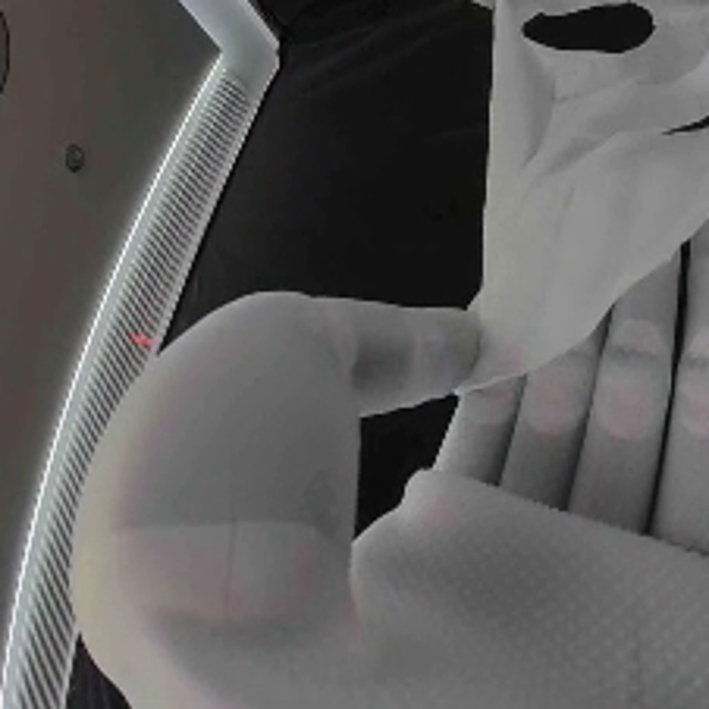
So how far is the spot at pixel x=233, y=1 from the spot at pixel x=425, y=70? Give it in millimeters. approx. 797 millimeters
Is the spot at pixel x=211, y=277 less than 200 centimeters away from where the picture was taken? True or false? true
